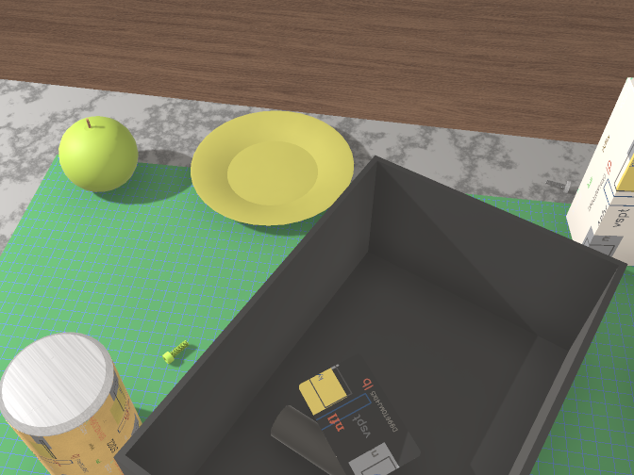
Range to the can located at (x=68, y=404)?
(1) 26.1 cm
(2) 40.9 cm
2
Range to the plate located at (x=272, y=168)?
(1) 27.1 cm
(2) 69.3 cm
(3) 43.4 cm
(4) 110.8 cm
2
For this image, is the spot at (x=90, y=34) less than 400 cm away from the camera?
(1) No
(2) Yes
2
